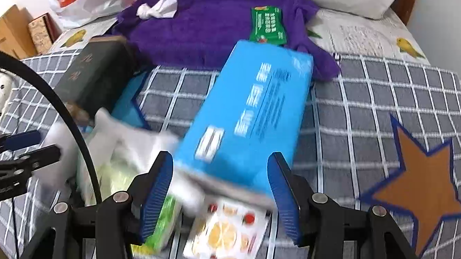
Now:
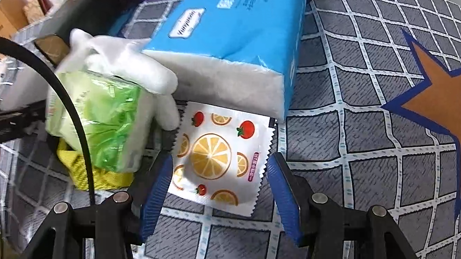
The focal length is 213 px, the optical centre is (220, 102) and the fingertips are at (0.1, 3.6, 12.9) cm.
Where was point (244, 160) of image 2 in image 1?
[245, 239]
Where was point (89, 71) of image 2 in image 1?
[119, 162]
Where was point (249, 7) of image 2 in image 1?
[261, 137]
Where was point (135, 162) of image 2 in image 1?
[165, 241]
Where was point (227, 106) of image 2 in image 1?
[235, 199]
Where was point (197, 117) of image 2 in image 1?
[212, 206]
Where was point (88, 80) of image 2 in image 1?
[121, 176]
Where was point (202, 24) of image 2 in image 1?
[222, 148]
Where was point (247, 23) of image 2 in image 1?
[259, 154]
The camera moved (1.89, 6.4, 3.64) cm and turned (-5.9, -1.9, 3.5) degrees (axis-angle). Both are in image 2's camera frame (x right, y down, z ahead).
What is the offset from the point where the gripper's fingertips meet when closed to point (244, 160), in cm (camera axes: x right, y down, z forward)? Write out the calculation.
Same point in image 1: (245, 239)
Lens distortion: too large to triangulate
Depth by eye ≈ 12.9 cm
Right of the camera ≈ 1.5 cm
Down from the camera ≈ 3.7 cm
From the fingertips = (right, down, depth) - fingertips = (1.5, 3.7, 12.9) - (0.1, 3.6, 12.9) = (1.4, 0.1, 0.0) cm
Would the fingertips close on that exact spot? yes
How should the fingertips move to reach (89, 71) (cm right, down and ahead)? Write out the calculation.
Same point in image 1: (119, 162)
Lens distortion: too large to triangulate
Depth by eye ≈ 12.4 cm
Right of the camera ≈ -9.0 cm
Down from the camera ≈ -2.1 cm
From the fingertips = (right, down, depth) - fingertips = (-9.0, -2.1, 12.4) - (0.1, 3.6, 12.9) = (-9.1, -5.7, -0.5) cm
Would the fingertips close on that exact spot? no
